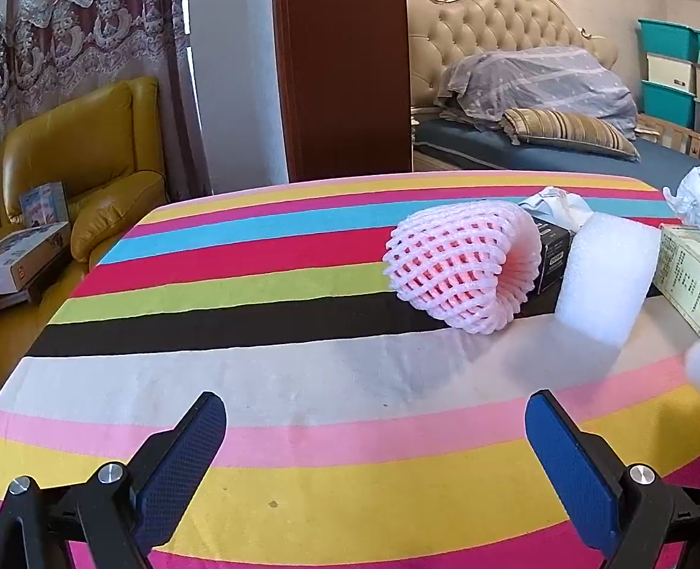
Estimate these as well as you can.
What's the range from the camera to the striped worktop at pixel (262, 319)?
It's 24.6 centimeters away.
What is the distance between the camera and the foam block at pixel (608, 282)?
It's 17.1 centimeters away.
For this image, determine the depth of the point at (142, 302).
I'd say 28.0 centimeters.
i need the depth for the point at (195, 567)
About 10.7 centimeters from the camera.
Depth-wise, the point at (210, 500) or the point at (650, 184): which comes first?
Going with the point at (210, 500).
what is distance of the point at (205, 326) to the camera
It's 24.5 centimeters away.
